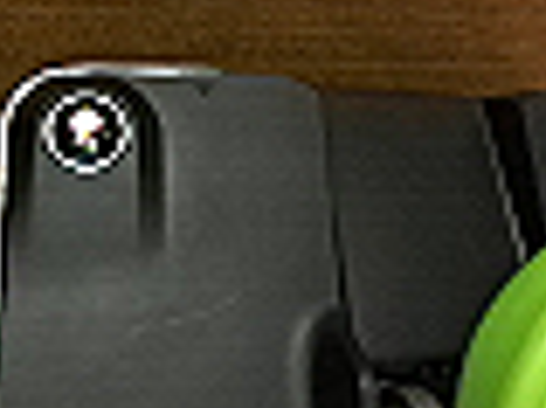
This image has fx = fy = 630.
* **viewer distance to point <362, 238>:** 51.3 cm
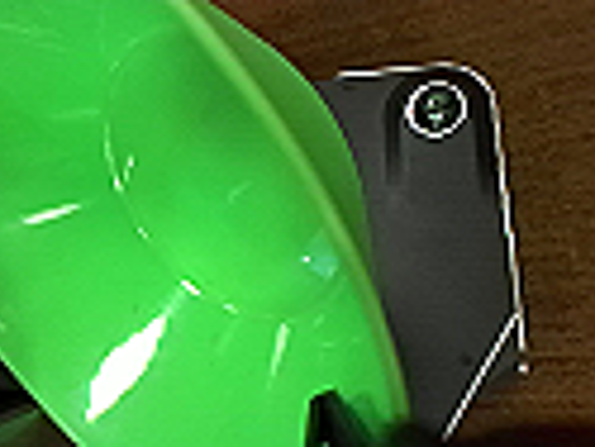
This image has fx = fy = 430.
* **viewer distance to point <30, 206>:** 18.3 cm
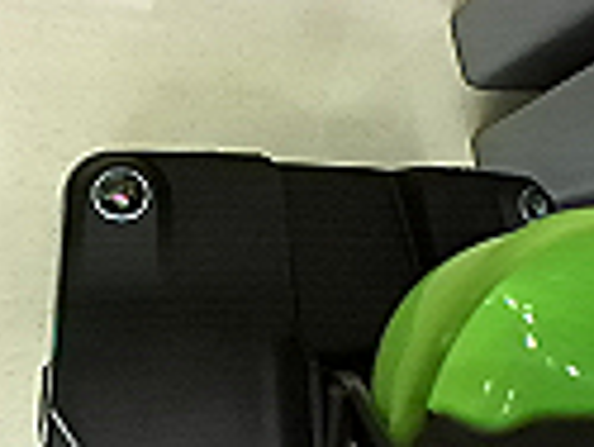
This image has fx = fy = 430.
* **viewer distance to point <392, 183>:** 60.5 cm
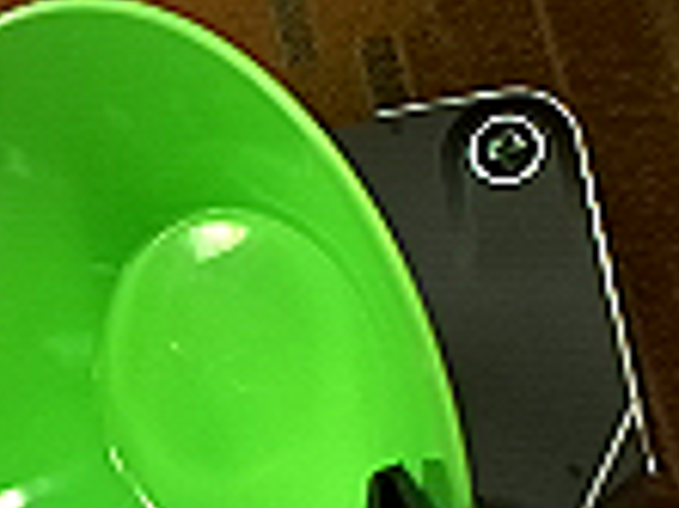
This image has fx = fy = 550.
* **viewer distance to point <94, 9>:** 13.7 cm
